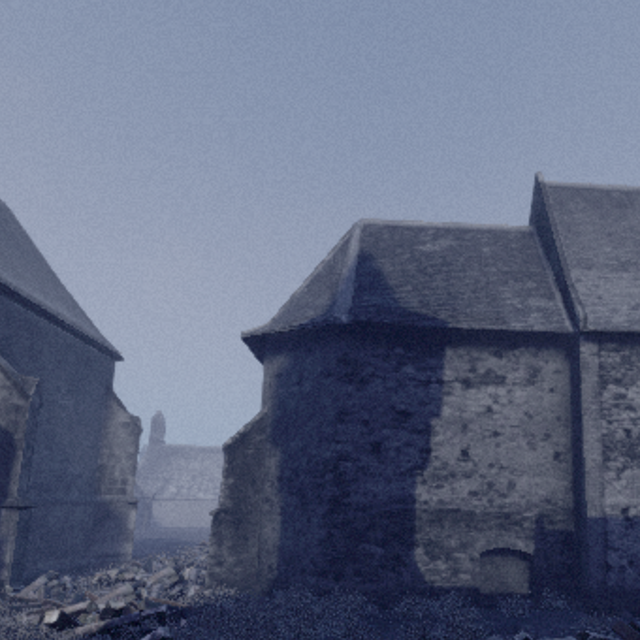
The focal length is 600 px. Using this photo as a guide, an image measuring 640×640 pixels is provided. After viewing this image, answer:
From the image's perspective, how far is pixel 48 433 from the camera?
18.8 meters

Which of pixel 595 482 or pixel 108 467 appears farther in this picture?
pixel 108 467

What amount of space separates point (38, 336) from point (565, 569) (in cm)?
1572

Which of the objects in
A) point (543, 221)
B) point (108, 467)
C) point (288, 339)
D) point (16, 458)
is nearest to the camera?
point (16, 458)

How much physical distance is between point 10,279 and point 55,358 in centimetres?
275

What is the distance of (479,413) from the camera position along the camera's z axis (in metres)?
15.0

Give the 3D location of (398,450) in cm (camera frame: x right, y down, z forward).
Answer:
(204, 336, 1490)

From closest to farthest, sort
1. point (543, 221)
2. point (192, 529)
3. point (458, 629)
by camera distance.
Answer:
1. point (458, 629)
2. point (543, 221)
3. point (192, 529)

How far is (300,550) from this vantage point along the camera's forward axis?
1519 centimetres

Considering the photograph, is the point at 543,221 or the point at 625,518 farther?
the point at 543,221

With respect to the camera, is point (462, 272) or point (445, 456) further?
point (462, 272)

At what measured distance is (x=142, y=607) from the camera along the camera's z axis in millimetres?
11226

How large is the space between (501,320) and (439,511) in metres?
5.17

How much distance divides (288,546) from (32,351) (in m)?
9.01

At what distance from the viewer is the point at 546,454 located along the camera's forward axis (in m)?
14.6

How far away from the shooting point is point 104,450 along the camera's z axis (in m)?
22.2

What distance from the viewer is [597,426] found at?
14038 mm

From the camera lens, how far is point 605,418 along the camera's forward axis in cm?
1408

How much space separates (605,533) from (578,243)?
8.67 metres

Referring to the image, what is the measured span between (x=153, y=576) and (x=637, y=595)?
1220 centimetres

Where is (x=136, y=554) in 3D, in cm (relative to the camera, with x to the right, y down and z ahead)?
(-861, 1142, 2960)

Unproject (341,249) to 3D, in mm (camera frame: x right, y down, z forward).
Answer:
(831, -2147, 19583)

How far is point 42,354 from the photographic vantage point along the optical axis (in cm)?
1860
